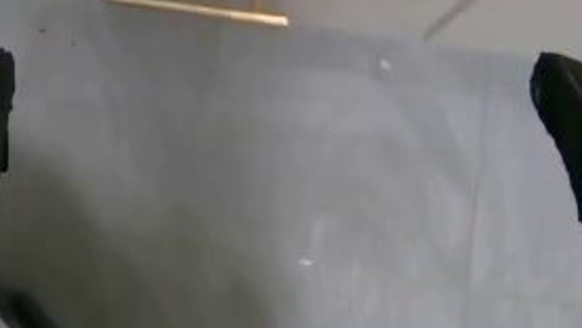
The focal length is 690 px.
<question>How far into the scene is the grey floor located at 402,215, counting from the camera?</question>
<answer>73.8 cm</answer>
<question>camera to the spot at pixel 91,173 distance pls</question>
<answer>71.6 cm</answer>
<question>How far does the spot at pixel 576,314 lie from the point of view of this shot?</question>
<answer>75.1 cm</answer>
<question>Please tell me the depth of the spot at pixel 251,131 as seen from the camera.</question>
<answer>71.9 cm</answer>
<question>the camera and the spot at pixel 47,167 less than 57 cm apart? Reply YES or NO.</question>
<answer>NO</answer>
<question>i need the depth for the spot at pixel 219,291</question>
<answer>73.6 cm</answer>
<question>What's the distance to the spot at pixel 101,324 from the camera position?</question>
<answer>73.2 cm</answer>
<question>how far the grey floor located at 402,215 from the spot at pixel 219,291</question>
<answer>20.7 cm</answer>
